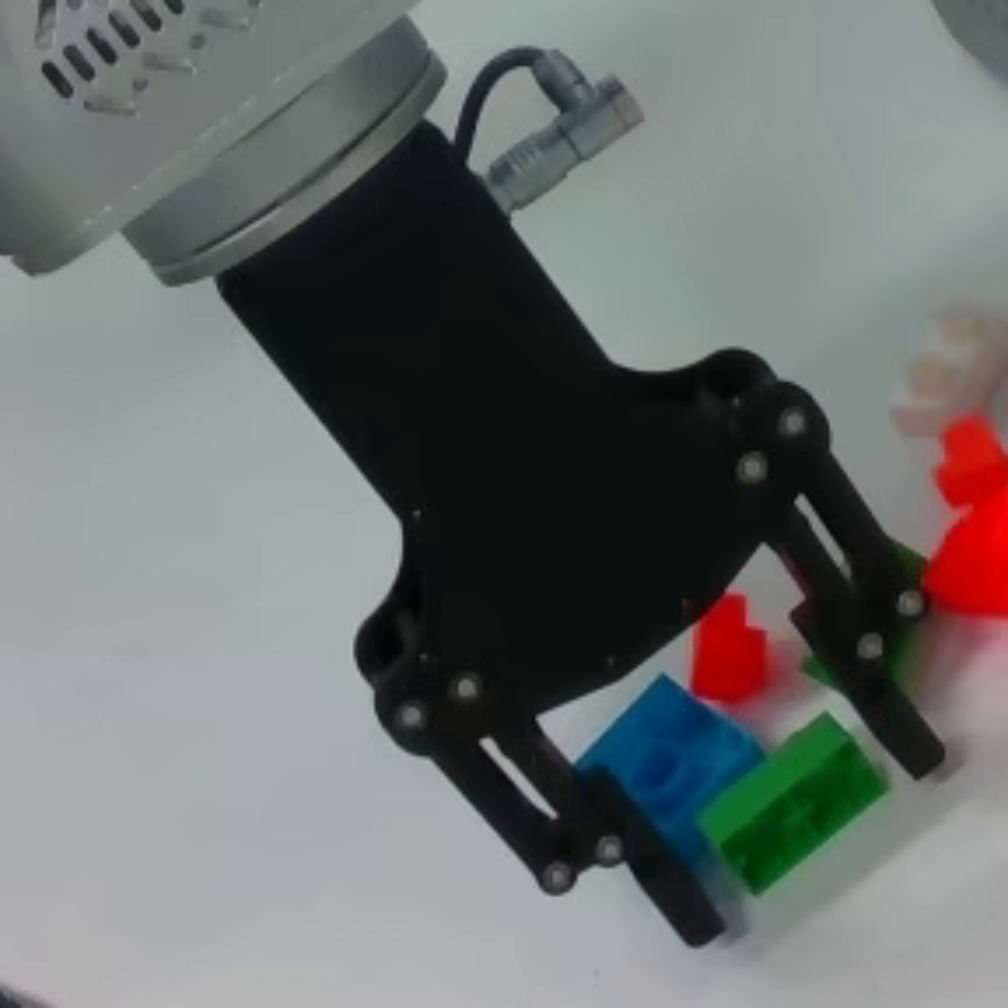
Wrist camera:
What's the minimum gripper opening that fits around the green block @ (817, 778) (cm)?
I'd put it at 1.7 centimeters.

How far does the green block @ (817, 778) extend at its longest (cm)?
About 3.2 centimeters.

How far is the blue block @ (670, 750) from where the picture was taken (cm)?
It's 40.7 centimeters away.

